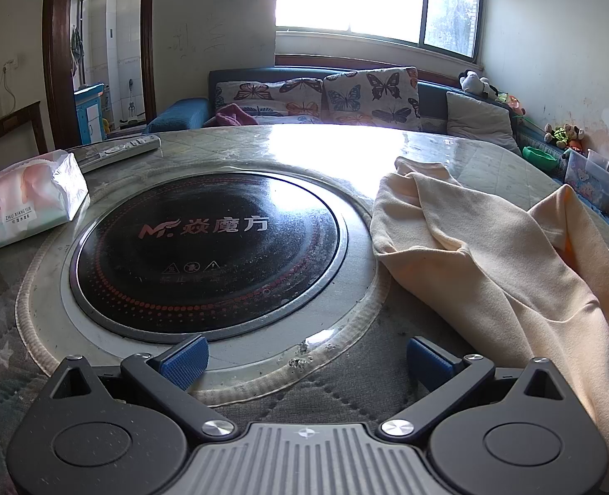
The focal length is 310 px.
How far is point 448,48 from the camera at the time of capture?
2304 millimetres

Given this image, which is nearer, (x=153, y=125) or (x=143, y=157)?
(x=143, y=157)

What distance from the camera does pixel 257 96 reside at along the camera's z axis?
5.085 feet

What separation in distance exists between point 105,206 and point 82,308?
0.148 m

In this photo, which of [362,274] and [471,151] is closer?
[362,274]

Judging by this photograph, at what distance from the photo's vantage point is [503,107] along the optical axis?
181.0cm

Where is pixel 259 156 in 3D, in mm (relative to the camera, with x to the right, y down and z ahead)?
(-58, -118, 382)

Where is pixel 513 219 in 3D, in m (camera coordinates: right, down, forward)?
(0.182, -0.027, 0.223)

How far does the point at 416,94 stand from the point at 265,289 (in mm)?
1942

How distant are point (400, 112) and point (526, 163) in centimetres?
134.9

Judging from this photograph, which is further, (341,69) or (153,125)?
(341,69)

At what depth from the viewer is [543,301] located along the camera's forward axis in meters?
0.164

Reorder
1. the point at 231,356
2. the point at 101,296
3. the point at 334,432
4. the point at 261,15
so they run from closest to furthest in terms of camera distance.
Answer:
the point at 334,432, the point at 231,356, the point at 101,296, the point at 261,15

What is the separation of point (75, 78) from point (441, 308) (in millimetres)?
3951

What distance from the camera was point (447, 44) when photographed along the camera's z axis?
2.278m

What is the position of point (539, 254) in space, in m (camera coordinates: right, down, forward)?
(0.186, 0.002, 0.193)

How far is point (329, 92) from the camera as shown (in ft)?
5.342

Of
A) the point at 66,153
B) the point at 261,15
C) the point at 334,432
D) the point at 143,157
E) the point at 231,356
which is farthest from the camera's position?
the point at 261,15

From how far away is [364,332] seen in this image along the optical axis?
6.32 inches

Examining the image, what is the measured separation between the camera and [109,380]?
7.7cm

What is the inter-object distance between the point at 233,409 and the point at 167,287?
10.0 cm

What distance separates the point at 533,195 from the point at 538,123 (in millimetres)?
2341

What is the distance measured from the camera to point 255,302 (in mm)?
181
